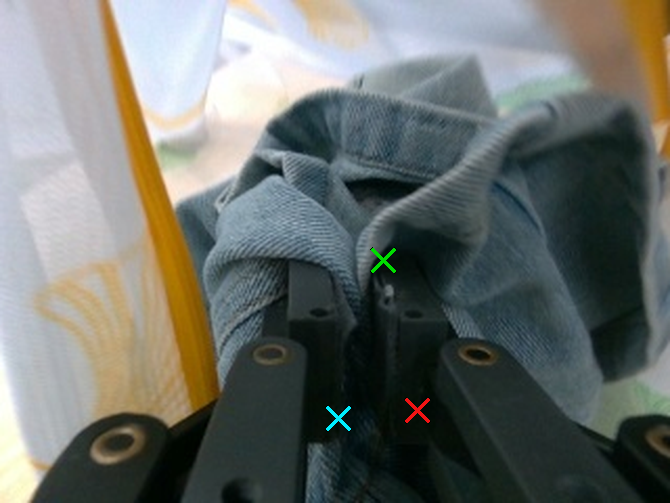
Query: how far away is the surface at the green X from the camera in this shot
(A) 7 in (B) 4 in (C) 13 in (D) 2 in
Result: (B) 4 in
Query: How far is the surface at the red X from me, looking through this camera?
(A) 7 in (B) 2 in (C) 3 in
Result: (C) 3 in
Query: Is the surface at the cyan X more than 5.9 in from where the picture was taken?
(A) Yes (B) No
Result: (B) No
